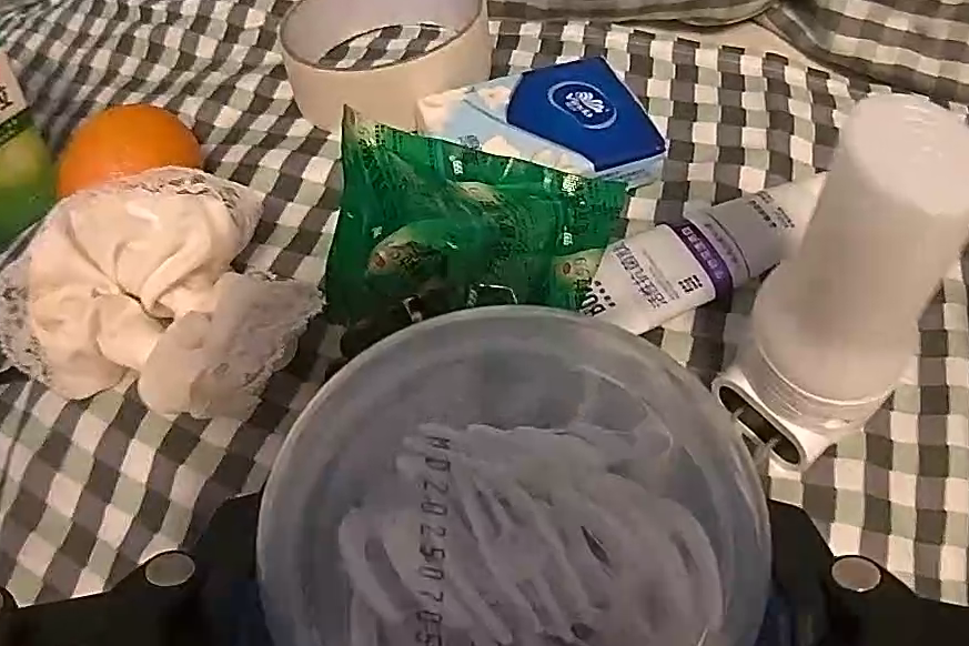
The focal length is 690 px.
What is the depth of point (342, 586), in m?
0.075
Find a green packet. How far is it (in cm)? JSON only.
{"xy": [443, 228], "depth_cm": 17.4}
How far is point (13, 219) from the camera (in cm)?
21.7
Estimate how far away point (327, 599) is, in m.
0.075
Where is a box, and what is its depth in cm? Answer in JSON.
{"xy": [572, 117], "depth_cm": 22.4}
